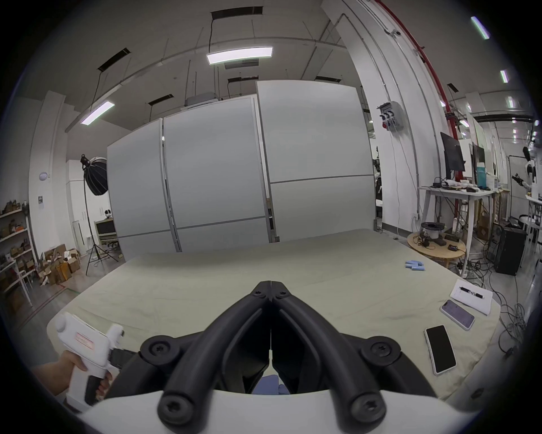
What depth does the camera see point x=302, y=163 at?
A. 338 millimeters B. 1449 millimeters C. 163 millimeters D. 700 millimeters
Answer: B
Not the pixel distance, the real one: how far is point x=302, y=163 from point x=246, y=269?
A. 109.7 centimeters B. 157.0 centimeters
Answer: A
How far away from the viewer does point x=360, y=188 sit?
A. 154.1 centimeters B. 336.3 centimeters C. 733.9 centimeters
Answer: A
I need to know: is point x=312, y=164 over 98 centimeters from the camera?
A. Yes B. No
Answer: A
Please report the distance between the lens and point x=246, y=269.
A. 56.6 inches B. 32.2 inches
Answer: B
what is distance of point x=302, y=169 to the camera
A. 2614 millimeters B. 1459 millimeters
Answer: B
